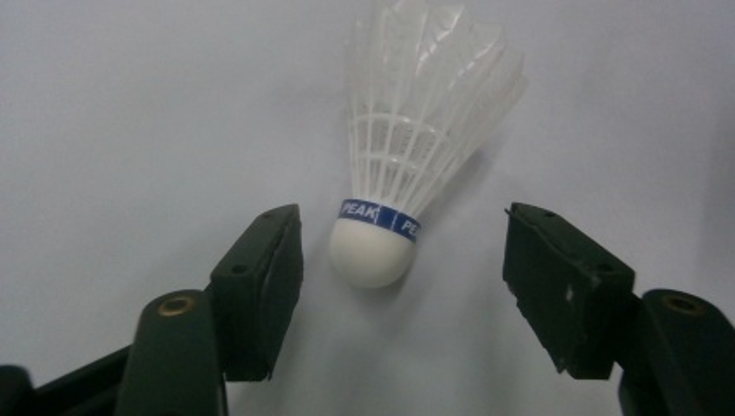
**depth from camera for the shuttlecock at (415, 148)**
11.0 cm

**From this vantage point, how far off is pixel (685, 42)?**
22.3 cm

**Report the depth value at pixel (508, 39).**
19.9 cm

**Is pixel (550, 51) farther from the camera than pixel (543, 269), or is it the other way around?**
Pixel (550, 51)

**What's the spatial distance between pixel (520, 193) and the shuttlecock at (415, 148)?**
6.7 cm

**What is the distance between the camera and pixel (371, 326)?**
11.9 cm

